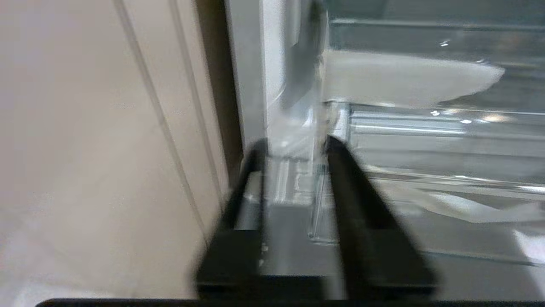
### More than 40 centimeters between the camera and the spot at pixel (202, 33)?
no

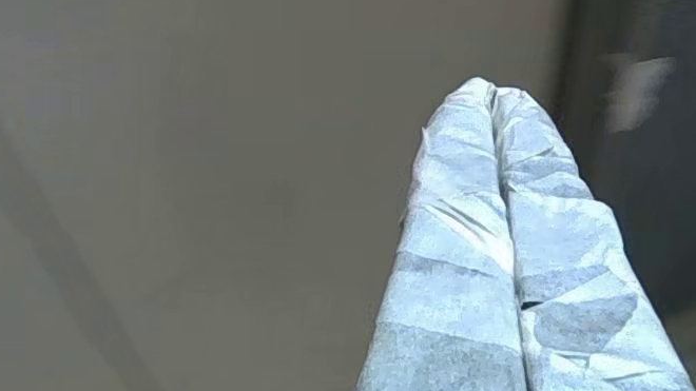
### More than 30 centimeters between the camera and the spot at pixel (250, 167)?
yes

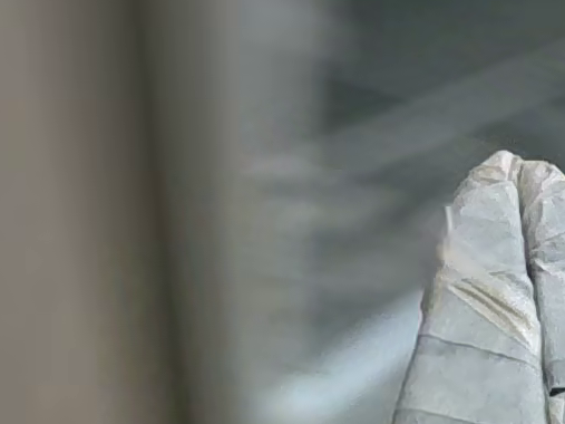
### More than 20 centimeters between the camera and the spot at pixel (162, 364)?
yes

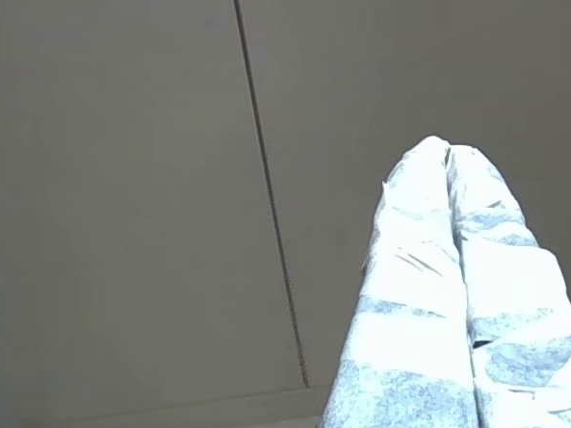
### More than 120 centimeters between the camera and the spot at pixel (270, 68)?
no

